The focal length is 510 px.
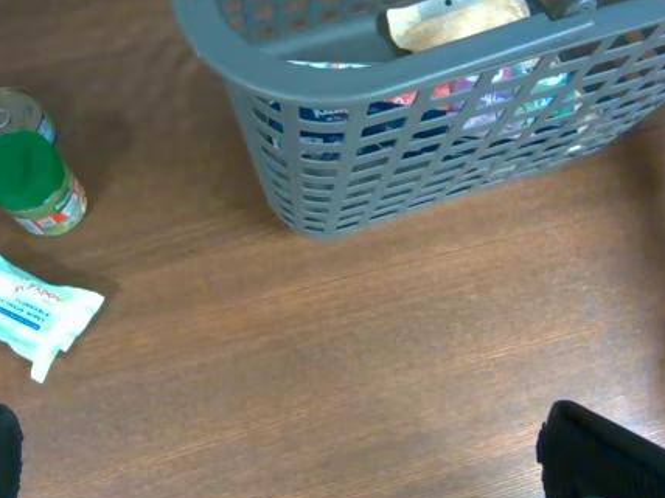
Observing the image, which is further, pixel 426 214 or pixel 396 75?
pixel 426 214

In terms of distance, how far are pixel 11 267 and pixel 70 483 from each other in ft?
0.626

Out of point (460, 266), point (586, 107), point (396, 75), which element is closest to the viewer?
point (396, 75)

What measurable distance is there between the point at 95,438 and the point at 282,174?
0.269 metres

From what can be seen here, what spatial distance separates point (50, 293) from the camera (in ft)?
1.357

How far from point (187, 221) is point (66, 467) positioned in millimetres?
236

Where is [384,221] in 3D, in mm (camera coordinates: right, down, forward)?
(50, -27, 497)

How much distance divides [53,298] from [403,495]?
1.090ft

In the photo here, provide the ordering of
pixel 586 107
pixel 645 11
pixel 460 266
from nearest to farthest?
pixel 645 11 → pixel 586 107 → pixel 460 266

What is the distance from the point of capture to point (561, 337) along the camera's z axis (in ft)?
1.529

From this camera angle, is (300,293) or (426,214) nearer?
(300,293)

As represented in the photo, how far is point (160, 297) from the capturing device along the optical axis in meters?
0.451

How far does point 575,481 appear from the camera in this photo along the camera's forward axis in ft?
0.285

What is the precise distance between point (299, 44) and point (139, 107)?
184 millimetres

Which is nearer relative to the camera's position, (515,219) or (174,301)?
(174,301)

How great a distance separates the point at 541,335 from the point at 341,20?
37.5 cm

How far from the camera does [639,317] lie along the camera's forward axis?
1.574 feet

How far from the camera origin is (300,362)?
0.439 m

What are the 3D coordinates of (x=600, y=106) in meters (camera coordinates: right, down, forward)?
(0.195, -0.104, 0.381)

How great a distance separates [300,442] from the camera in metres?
0.414

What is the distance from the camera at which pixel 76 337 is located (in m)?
0.430

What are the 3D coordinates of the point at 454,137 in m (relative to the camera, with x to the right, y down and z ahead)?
(0.079, -0.073, 0.337)

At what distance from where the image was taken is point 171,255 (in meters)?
0.468
